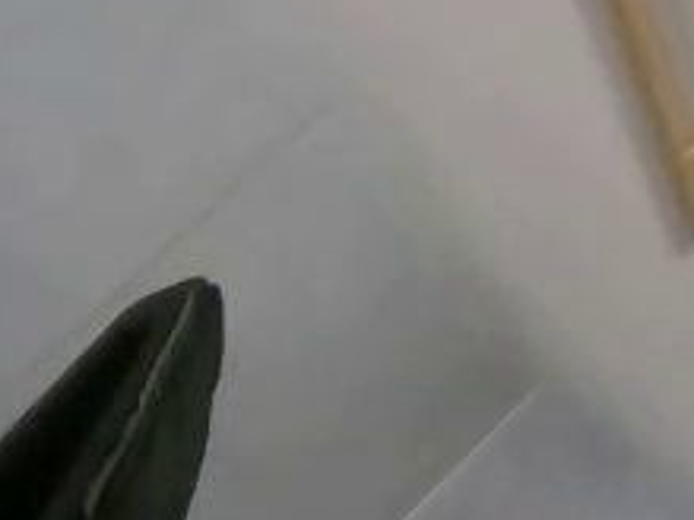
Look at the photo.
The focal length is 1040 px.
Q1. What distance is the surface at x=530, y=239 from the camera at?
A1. About 20.4 inches.

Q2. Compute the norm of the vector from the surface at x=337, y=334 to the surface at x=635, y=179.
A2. About 16.9 inches.

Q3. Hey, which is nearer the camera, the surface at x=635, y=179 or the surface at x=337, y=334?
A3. The surface at x=635, y=179.

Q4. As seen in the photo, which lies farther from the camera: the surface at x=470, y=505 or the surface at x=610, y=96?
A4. The surface at x=470, y=505.

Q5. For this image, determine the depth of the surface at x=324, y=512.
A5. About 33.1 inches.

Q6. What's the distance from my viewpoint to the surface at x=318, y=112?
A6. About 26.0 inches.

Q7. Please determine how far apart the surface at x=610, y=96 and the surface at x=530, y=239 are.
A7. About 8.0 inches.

